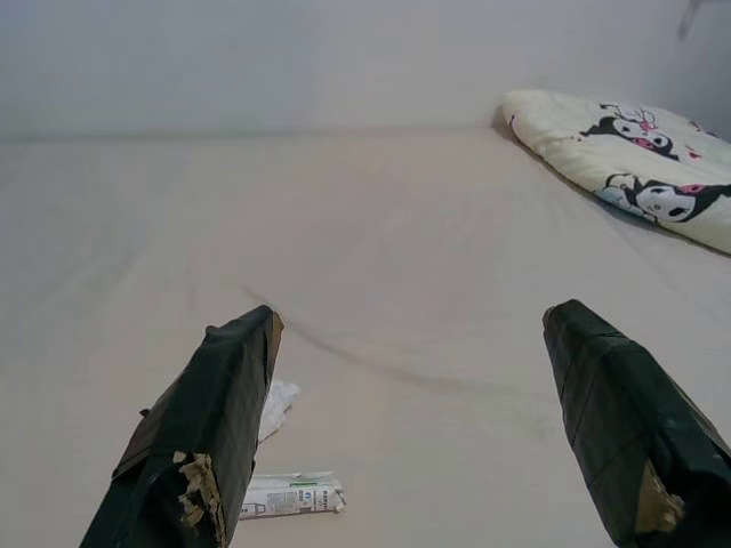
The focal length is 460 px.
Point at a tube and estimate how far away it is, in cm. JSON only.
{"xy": [291, 497], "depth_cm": 37.2}
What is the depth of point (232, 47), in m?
0.837
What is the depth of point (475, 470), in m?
0.412
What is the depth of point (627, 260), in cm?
68.1
